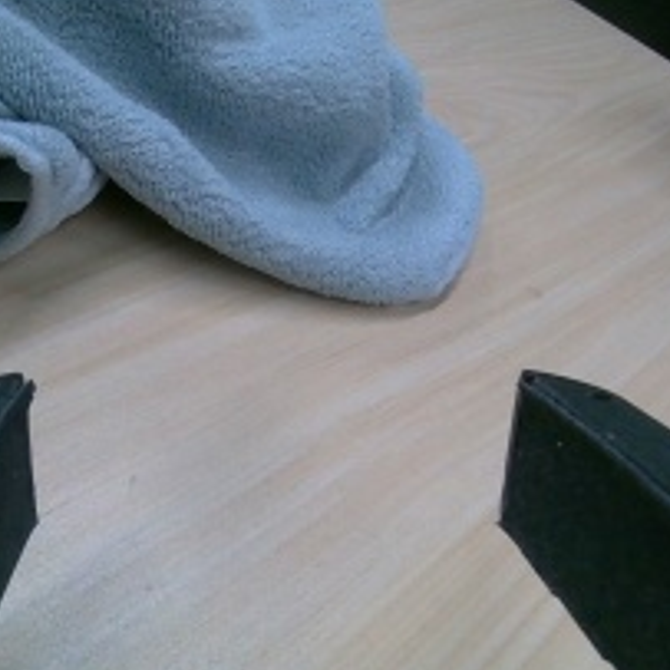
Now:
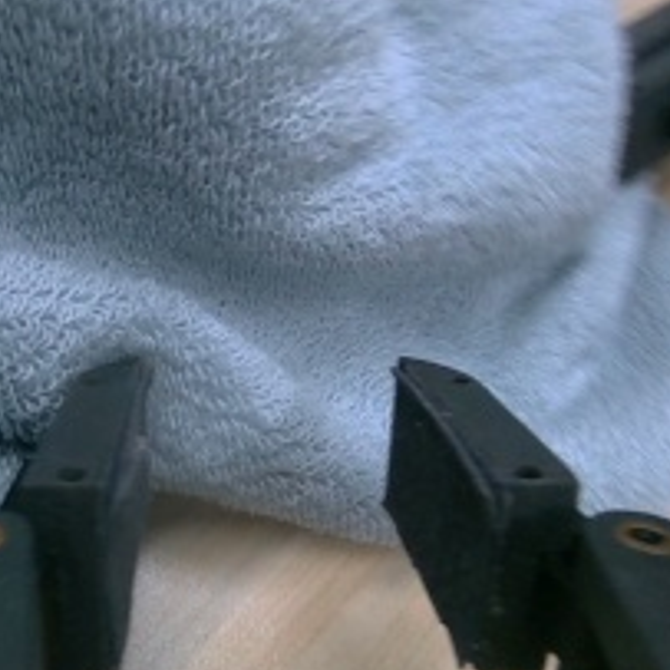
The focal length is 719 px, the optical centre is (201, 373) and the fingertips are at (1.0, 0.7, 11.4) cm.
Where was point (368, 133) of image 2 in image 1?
[245, 23]
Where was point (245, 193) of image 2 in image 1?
[177, 36]
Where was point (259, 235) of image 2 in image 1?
[185, 67]
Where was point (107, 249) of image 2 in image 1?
[105, 74]
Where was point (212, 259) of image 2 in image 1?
[162, 86]
